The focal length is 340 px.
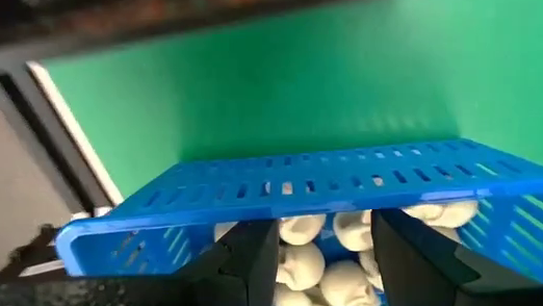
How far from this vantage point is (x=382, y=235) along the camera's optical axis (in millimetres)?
91

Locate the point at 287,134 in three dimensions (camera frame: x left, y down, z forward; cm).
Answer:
(-0.7, -0.7, 13.8)

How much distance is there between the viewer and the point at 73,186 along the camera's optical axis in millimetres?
156

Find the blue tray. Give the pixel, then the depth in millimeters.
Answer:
(358,193), 93 millimeters

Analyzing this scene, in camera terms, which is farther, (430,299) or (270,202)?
(270,202)

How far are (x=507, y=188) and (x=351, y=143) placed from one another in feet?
0.204

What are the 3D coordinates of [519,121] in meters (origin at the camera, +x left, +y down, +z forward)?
(-0.101, -0.013, 0.128)

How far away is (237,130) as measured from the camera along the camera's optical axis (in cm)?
13.9

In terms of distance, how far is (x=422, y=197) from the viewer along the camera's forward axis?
0.089 meters

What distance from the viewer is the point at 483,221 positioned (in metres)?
0.132

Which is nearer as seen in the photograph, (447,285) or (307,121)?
(447,285)

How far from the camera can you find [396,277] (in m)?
0.081

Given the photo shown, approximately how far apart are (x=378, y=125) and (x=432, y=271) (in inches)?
3.09

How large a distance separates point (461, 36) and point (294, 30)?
61 millimetres

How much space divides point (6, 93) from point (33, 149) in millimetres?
24

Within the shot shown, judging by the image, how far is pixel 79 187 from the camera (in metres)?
0.156

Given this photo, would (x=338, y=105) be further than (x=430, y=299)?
Yes

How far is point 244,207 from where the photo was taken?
0.091 metres
